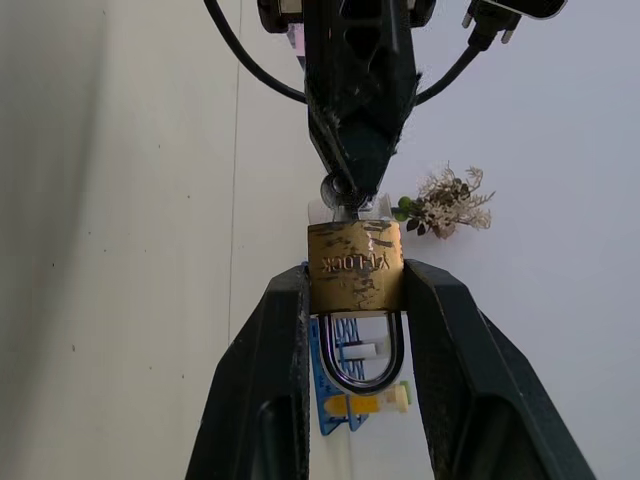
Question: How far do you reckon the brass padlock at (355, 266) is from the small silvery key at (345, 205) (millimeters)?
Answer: 17 mm

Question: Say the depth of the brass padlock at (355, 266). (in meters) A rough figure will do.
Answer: 0.10 m

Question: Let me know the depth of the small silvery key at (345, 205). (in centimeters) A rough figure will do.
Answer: 10 cm

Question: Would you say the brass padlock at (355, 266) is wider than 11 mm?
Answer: Yes

